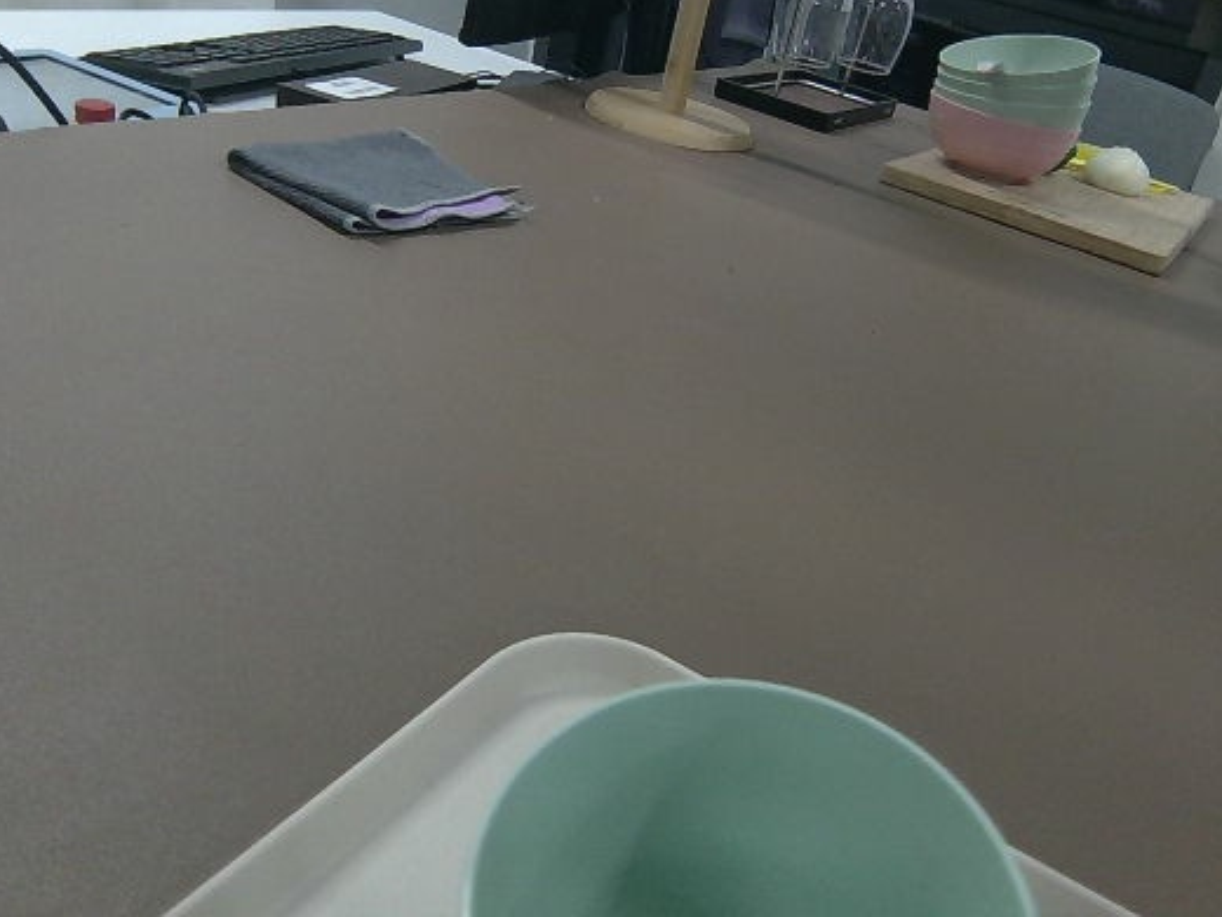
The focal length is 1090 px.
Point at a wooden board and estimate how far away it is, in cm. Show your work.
Pixel: (1138, 233)
Opposite edges: (905, 189), (1191, 236)
Apparent span = sqrt((1191 - 905)^2 + (236 - 189)^2) = 290 px
True span ≈ 24.4 cm
Depth = focal length * true span / apparent span = 1090 * 24.4 / 290 = 91.7 cm
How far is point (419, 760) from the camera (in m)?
0.252
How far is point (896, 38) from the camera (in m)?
1.194
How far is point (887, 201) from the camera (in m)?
0.878
